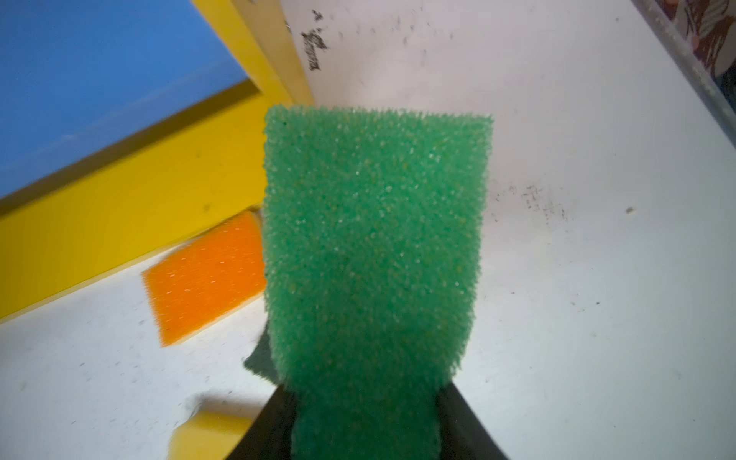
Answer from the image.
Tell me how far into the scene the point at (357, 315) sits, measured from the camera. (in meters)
Around 0.074 meters.

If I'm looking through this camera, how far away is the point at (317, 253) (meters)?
Around 0.073 meters.

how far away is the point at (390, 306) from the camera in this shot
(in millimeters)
Around 74 millimeters.

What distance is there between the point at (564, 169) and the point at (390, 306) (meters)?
Around 0.229 meters.

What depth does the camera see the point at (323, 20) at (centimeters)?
Around 27.7 centimeters.

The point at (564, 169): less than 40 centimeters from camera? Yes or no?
Yes.

